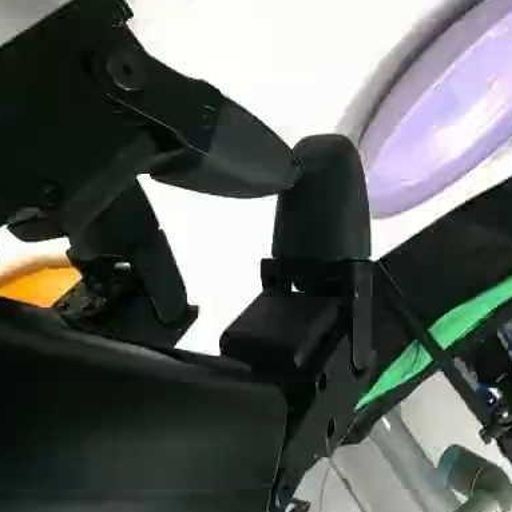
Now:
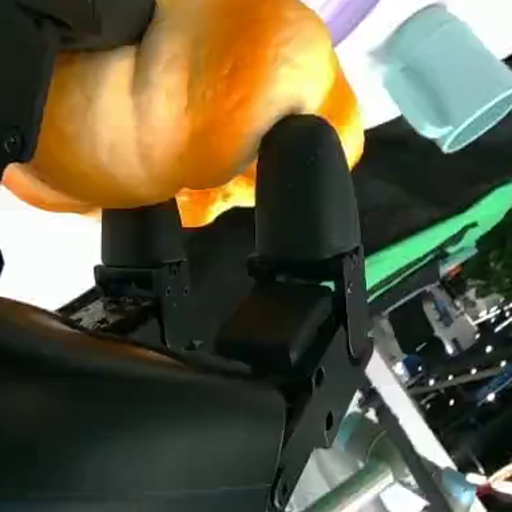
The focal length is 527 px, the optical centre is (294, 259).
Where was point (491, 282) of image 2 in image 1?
out of view
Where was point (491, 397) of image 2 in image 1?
out of view
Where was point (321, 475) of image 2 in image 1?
[421, 509]
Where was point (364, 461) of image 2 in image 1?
[467, 495]
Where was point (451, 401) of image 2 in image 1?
out of view
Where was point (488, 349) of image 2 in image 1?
out of view
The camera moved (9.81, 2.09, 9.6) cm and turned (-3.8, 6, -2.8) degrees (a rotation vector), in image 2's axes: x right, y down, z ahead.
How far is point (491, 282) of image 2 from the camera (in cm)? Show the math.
Match in image 1: out of view, so can't triangulate
Depth ~ 415.4 cm
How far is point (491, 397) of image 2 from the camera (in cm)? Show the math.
Match in image 1: out of view, so can't triangulate
Depth ~ 497.7 cm
